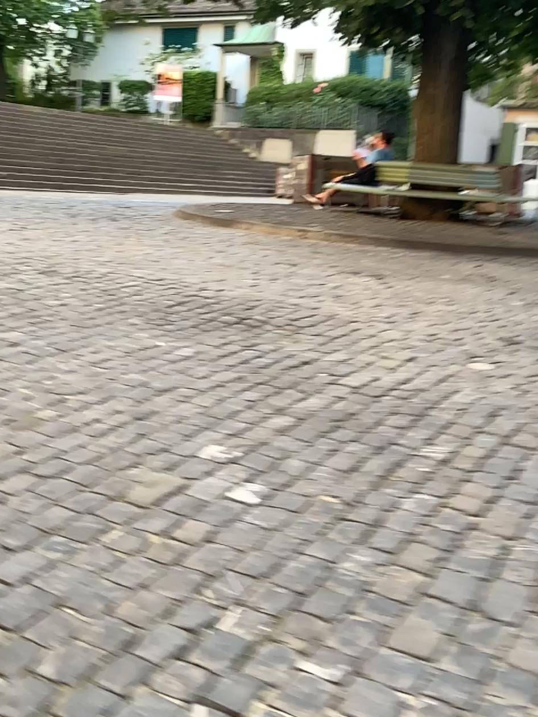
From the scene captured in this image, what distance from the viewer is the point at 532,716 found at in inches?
80.0

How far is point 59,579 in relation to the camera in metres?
2.39

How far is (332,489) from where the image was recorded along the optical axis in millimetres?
3141

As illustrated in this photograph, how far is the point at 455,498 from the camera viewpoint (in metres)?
3.15

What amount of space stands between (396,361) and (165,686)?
118 inches

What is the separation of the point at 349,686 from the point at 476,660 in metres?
0.35

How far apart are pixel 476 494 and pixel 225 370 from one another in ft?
5.11

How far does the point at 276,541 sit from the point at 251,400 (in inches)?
51.6

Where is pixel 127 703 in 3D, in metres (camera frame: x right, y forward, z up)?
(-0.30, 1.94, -0.73)

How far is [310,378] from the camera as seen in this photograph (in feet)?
14.4

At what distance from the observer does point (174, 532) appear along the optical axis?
2.72 meters

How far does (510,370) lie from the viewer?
4788 mm

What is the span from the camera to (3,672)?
78.4 inches

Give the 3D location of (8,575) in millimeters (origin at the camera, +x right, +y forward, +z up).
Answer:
(-680, 2382, -564)

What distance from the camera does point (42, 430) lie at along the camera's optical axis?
3.41 meters

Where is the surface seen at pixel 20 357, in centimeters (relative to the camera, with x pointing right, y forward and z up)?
(-117, 427, 0)
